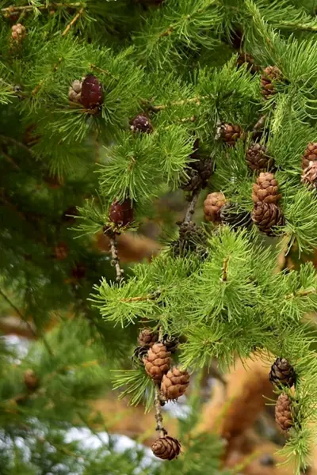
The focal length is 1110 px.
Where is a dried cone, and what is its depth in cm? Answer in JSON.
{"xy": [284, 412], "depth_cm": 79.5}
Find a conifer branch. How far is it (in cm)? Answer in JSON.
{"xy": [116, 257], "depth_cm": 88.8}
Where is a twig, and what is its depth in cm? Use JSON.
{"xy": [158, 414], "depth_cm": 81.9}
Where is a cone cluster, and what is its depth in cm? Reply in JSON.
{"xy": [266, 203], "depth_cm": 81.0}
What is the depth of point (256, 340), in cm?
79.9
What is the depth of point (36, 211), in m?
1.17
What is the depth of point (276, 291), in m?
0.79
